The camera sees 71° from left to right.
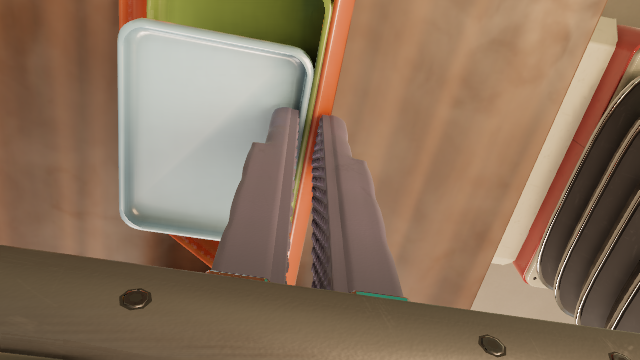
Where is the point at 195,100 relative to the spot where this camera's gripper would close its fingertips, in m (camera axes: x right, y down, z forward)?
(-0.048, -0.015, -0.008)

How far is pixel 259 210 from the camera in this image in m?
0.119

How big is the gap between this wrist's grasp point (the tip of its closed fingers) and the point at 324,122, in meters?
0.017

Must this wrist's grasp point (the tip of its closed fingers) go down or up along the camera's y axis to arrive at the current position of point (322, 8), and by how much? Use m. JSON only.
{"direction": "up", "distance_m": 0.053}

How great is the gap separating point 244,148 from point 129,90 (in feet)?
0.181

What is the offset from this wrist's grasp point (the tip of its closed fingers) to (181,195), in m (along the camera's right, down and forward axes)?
(-0.061, 0.028, 0.014)

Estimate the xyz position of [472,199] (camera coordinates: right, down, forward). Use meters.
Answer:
(0.119, 0.015, 0.352)

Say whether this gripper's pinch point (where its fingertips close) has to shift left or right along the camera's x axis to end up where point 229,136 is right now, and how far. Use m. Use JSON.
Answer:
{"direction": "left", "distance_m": 0.035}

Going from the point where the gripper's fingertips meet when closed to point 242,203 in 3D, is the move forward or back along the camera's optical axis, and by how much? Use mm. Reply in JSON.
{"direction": "back", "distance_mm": 86}

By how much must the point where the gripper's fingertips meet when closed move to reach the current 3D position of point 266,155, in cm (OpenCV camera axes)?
(-1.1, 1.2, -5.7)

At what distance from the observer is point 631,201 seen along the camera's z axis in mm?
756

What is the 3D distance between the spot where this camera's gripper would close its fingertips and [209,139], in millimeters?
44

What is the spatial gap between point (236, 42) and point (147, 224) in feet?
0.332

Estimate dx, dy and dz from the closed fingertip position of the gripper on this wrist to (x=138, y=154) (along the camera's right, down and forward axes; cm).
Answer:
(-7.8, 0.8, 0.3)

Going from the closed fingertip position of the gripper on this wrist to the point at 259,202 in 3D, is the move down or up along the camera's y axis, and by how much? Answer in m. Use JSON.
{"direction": "down", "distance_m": 0.026}

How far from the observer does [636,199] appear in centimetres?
72.6

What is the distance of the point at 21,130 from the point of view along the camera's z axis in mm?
320

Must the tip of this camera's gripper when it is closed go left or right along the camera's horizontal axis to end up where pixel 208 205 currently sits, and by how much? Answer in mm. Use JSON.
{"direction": "left", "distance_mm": 49}

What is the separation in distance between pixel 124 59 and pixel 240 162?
0.216 feet

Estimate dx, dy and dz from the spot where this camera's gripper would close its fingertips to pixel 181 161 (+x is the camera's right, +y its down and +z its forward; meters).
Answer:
(-0.059, 0.011, 0.005)
